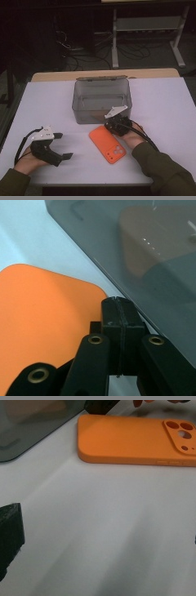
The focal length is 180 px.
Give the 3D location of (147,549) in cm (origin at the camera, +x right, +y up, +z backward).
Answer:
(3.9, -4.1, -14.3)

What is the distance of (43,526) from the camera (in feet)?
0.47

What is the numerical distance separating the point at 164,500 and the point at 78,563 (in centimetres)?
10.1

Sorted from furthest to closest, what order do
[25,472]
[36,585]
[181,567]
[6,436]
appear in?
[6,436] > [25,472] > [181,567] > [36,585]

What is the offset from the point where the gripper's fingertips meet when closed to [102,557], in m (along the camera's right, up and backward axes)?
(-0.004, -0.038, -0.020)

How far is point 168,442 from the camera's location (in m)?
0.20

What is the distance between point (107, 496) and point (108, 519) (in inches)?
0.95

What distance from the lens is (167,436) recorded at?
209 mm

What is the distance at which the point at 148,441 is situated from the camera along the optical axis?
7.93 inches

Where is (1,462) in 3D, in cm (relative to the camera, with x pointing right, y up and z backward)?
(-9.6, 3.5, -17.3)

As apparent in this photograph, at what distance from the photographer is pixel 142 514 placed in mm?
161

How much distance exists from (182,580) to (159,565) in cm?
1.9

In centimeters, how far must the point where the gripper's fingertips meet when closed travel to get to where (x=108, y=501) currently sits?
5.1

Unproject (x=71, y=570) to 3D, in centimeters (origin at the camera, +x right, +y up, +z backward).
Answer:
(-1.9, -5.2, -12.6)

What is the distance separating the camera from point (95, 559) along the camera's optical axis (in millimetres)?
133

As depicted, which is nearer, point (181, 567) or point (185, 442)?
point (181, 567)

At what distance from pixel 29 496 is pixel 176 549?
0.13 metres

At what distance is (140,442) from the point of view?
0.20 meters

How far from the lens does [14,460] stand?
17.7 cm

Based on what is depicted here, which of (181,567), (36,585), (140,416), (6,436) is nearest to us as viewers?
(36,585)

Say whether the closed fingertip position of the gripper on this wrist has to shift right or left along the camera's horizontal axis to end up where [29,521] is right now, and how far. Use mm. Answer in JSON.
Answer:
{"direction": "left", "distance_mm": 62}

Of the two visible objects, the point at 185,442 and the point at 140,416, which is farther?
the point at 140,416

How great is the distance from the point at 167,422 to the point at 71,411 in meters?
0.12

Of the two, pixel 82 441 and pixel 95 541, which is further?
pixel 82 441

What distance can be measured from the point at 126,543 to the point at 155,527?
1.24 inches

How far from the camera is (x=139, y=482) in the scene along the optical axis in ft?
0.60

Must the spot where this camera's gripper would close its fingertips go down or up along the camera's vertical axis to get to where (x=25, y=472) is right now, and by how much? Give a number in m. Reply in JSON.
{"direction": "up", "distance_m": 0.033}
